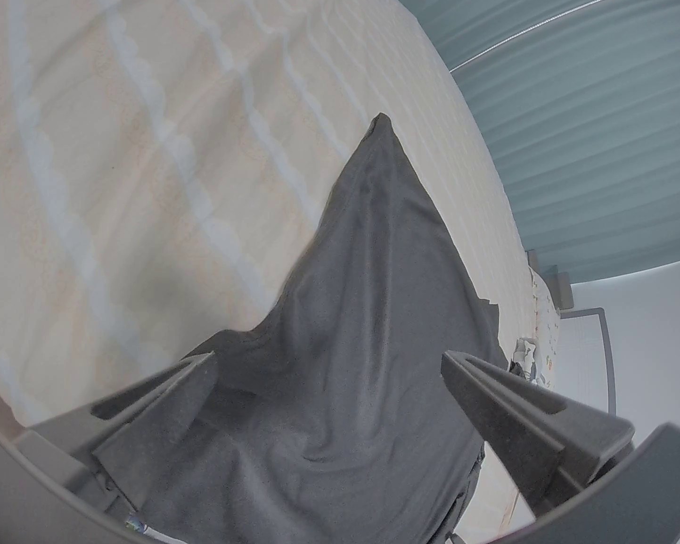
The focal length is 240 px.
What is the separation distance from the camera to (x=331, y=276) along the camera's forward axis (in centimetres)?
18.8

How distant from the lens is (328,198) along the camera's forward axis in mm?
202

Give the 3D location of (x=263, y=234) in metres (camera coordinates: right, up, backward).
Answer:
(-0.051, 0.025, -0.157)

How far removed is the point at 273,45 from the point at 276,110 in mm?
84

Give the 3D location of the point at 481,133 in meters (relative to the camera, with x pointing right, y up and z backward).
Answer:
(0.878, 0.812, -1.215)

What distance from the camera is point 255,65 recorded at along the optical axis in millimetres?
155

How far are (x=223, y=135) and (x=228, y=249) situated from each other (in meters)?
0.078

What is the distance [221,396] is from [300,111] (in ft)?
0.740

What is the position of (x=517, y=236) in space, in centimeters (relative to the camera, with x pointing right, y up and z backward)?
(92.8, 15.7, -110.6)

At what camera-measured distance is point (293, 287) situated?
6.52 inches

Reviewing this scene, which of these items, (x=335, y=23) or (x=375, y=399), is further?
(x=335, y=23)

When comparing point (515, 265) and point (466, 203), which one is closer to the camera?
point (466, 203)

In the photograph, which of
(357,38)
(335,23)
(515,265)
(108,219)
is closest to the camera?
(108,219)

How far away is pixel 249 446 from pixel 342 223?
6.79 inches

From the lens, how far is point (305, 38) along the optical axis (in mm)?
203

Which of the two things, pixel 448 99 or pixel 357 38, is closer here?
pixel 357 38

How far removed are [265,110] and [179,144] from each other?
3.13 inches

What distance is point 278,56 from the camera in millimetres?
174

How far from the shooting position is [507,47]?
2.669 feet

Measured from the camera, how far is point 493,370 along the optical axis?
0.073 metres

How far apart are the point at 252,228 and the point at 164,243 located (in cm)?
5.6

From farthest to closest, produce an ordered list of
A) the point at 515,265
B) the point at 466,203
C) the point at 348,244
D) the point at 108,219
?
the point at 515,265, the point at 466,203, the point at 348,244, the point at 108,219

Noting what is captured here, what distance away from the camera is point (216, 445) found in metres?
0.111
